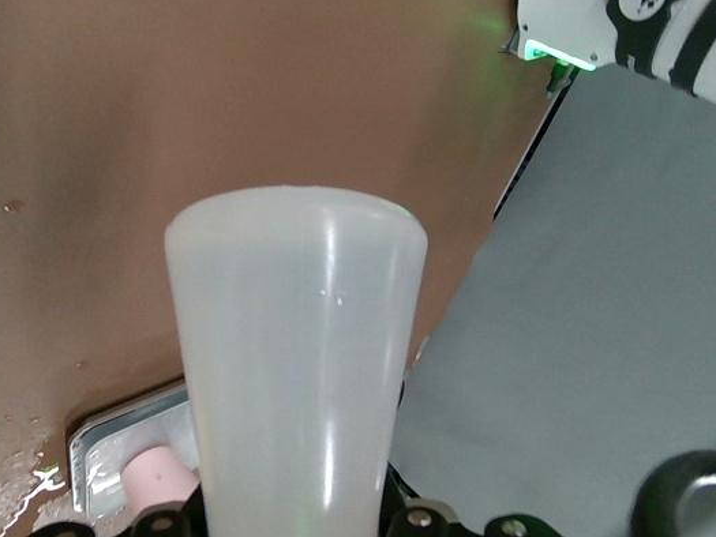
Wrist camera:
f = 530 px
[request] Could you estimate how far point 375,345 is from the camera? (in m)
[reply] roughly 0.128m
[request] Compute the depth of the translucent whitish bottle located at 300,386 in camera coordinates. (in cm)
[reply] roughly 12.0cm
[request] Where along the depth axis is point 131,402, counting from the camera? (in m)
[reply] roughly 0.507m
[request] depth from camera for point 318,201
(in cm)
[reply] roughly 12.2cm
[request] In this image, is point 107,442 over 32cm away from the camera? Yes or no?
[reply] yes
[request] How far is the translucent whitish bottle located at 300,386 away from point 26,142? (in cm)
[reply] roughly 27.9cm
